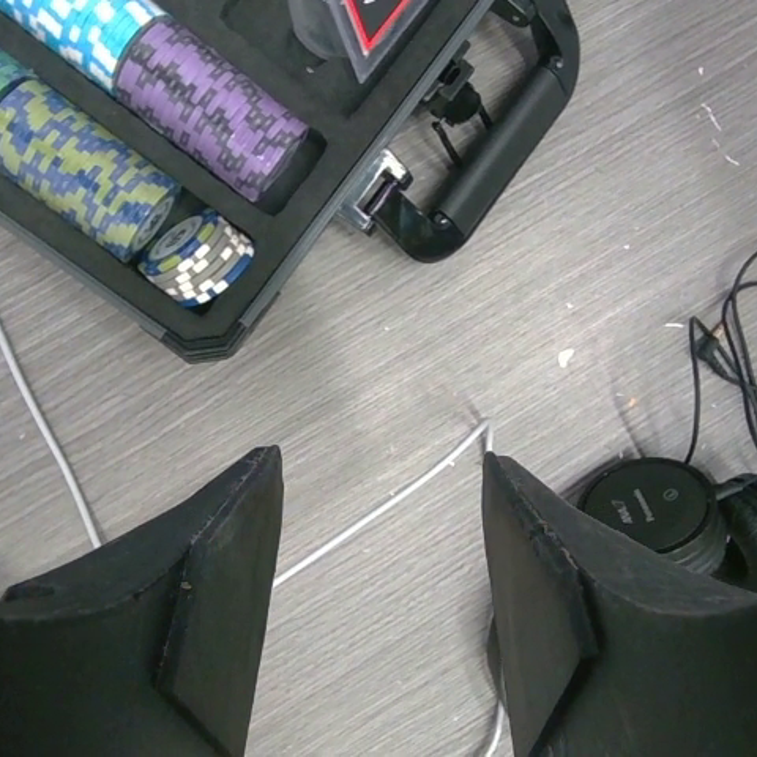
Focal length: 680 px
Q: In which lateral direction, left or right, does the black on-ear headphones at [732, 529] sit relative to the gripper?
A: Looks like right.
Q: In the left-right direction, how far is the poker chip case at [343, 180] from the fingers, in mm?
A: Close to 18 mm to the left.
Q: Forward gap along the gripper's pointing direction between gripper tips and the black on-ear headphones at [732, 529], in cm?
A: Estimated 7.6 cm.
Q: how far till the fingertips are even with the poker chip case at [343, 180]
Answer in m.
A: Still 0.168 m.
